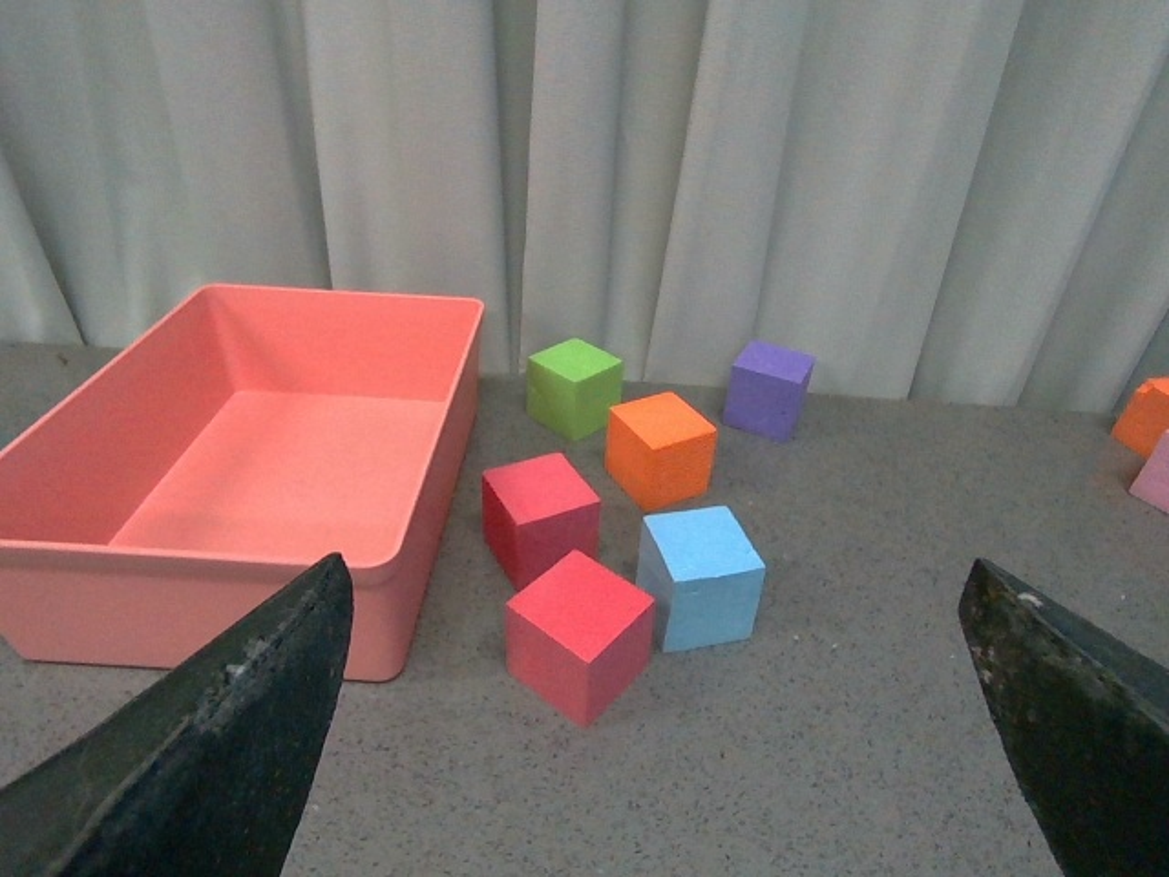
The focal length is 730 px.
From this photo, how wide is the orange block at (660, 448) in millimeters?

To grasp the orange block at (660, 448), the gripper must open about 91 millimeters.

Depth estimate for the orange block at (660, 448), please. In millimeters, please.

The distance from the camera to the orange block at (660, 448) is 529 millimeters.

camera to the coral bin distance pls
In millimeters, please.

The camera is separated from the coral bin by 622 millimeters.

